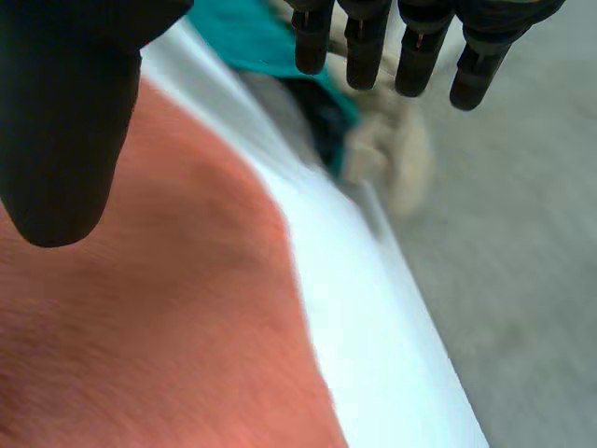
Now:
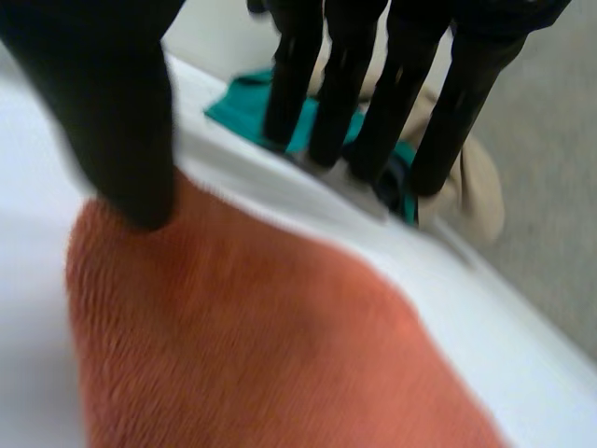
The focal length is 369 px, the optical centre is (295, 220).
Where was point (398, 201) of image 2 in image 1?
[331, 155]
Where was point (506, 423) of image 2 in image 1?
[329, 344]
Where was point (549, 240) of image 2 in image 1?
[453, 237]
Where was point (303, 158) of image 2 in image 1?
[253, 79]
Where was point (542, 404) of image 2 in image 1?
[372, 347]
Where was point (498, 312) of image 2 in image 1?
[380, 277]
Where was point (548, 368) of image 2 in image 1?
[399, 330]
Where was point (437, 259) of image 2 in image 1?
[347, 216]
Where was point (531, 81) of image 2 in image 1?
[495, 92]
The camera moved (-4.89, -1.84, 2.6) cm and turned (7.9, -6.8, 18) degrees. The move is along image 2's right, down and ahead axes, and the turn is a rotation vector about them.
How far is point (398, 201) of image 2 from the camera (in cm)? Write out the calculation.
Match in image 1: (331, 155)
Lens distortion: small
With the camera's turn undone = (331, 155) rotated by (-7.9, 6.8, -18) degrees = (360, 190)
Shift in x = 360 - 398 = -38 px
Pixels from centre = 360 - 295 = 65 px
Depth = (focal length · move right - pixels from centre · move ahead) / shift = (369 · (-4.89) - 65 · 2.6) / (-38) = (-1804.41 - 169) / (-38) = -1973.41 / (-38) = 51.9 cm
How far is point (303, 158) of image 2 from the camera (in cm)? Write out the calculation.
Match in image 1: (253, 79)
Lens distortion: small
With the camera's turn undone = (253, 79) rotated by (-7.9, 6.8, -18) degrees = (265, 147)
Shift in x = 265 - 303 = -38 px
Pixels from centre = 265 - 295 = -30 px
Depth = (focal length · move right - pixels from centre · move ahead) / shift = (369 · (-4.89) - (-30) · 2.6) / (-38) = (-1804.41 - (-78)) / (-38) = -1726.41 / (-38) = 45.4 cm
